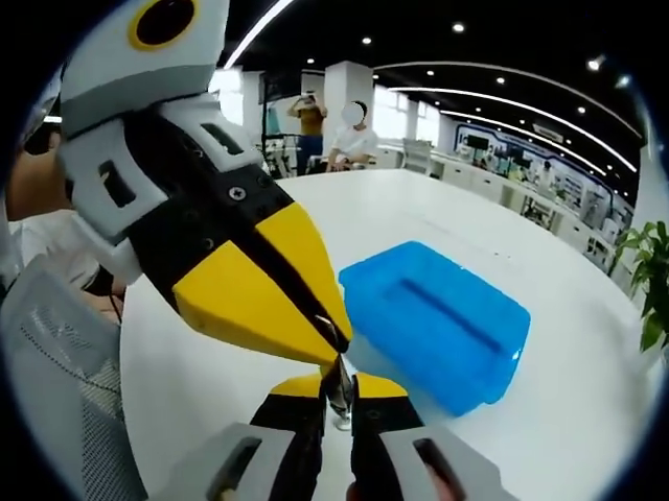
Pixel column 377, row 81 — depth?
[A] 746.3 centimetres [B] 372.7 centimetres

B

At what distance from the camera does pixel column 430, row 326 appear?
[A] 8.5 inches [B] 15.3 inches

A

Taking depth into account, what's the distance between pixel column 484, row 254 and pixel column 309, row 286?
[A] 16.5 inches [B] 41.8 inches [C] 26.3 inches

A

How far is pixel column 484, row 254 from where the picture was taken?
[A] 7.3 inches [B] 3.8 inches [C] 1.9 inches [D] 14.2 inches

D

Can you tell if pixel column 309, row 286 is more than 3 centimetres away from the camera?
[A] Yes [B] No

A

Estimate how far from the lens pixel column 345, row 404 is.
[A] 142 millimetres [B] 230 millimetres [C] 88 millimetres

C

